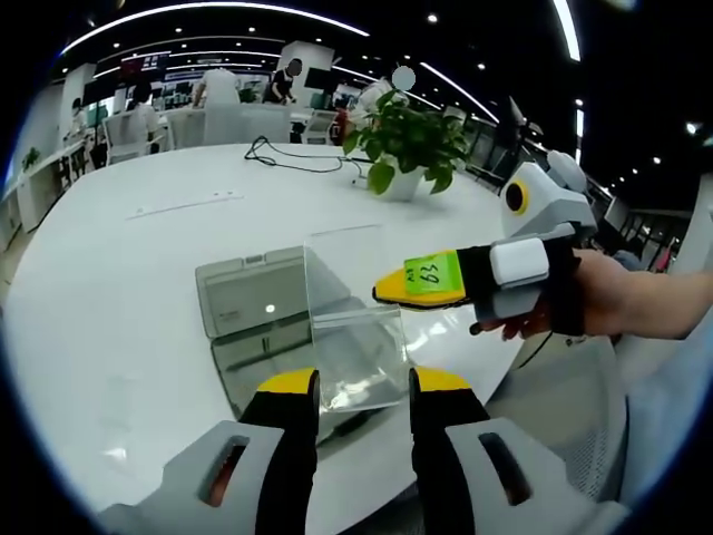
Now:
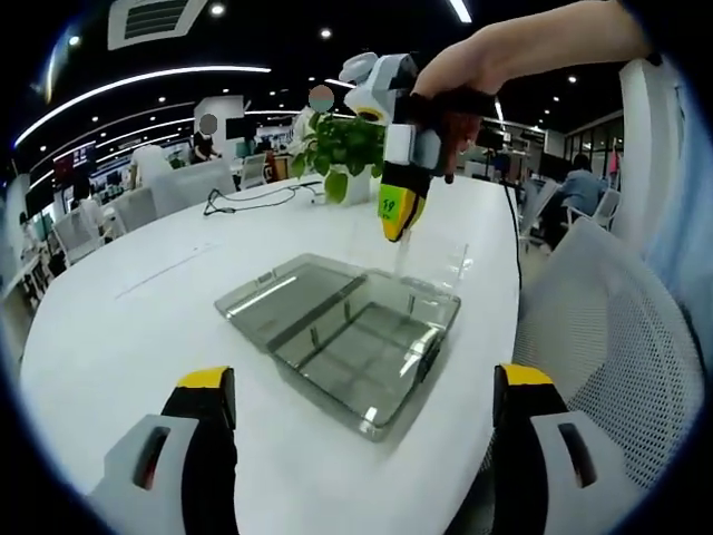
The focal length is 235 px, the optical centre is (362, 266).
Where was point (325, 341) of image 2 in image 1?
[276, 351]
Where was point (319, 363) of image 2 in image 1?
[258, 370]
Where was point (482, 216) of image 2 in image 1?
hidden
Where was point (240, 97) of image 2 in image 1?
[331, 51]
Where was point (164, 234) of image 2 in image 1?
[199, 165]
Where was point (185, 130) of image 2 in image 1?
[269, 65]
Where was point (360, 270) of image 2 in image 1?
[345, 292]
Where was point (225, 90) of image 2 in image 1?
[318, 40]
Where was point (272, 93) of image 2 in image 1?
[364, 57]
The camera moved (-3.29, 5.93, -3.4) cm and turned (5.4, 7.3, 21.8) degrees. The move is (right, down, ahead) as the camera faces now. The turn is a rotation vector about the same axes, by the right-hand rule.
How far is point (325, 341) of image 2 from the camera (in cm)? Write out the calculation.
In image 1: (276, 351)
Lens distortion: too large to triangulate
Estimated depth: about 23.6 cm
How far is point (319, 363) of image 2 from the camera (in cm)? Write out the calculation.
In image 1: (258, 370)
Lens distortion: too large to triangulate
Estimated depth: about 21.1 cm
